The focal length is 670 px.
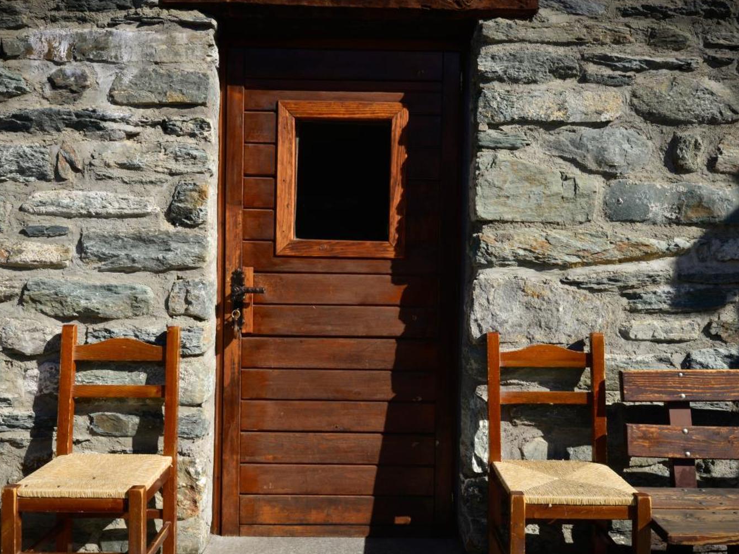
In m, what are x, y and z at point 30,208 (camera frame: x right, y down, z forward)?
(-1.33, -0.27, 2.58)

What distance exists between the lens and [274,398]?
2.86m

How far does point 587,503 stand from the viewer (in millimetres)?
2168

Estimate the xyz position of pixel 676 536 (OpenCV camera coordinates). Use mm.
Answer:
(917, 779, 2049)

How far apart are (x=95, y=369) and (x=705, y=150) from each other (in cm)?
255

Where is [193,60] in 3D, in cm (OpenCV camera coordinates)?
(-70, -85, 265)

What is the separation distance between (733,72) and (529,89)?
814mm

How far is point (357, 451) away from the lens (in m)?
2.87

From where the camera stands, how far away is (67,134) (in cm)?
260

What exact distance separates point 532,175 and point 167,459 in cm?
177

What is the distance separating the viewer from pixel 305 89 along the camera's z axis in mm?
2895

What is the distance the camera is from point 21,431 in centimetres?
257

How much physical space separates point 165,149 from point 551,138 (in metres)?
1.51

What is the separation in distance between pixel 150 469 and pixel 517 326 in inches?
58.3

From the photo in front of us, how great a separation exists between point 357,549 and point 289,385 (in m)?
0.73

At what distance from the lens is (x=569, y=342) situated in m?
2.69

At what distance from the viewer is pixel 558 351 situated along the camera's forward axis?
263 centimetres

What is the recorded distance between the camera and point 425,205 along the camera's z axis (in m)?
2.91
